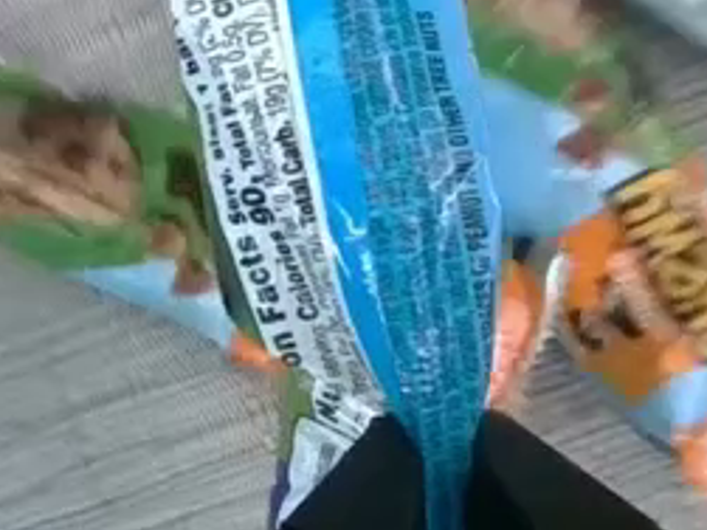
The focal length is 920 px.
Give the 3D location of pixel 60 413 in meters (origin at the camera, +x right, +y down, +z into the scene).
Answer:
(-0.055, 0.028, 0.169)

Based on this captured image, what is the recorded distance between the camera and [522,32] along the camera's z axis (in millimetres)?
147

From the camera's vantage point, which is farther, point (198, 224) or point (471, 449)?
point (198, 224)

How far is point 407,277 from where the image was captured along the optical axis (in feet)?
0.320

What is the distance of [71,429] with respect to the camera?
16.8 centimetres

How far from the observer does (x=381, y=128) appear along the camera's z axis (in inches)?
3.80

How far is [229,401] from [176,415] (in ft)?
0.034

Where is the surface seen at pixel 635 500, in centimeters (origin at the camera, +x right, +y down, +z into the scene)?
(4.9, 4.2, 16.1)

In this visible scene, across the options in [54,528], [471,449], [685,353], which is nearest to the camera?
[471,449]

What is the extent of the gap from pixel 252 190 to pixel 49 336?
0.086m

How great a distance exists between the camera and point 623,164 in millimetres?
145

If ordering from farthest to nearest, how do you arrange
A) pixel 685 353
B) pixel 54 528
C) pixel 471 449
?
pixel 54 528 > pixel 685 353 > pixel 471 449

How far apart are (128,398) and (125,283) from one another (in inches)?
1.14

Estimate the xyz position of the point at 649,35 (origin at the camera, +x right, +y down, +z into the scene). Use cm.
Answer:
(5.2, -4.1, 16.5)

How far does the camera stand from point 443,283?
100 mm

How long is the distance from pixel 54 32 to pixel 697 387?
0.433ft

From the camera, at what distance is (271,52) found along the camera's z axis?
9.6cm

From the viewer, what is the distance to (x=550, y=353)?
0.535 ft

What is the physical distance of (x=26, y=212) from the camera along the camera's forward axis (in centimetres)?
14.9

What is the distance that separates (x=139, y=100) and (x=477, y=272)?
9.5 centimetres

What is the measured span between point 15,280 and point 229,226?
0.273 ft

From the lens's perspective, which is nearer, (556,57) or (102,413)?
(556,57)
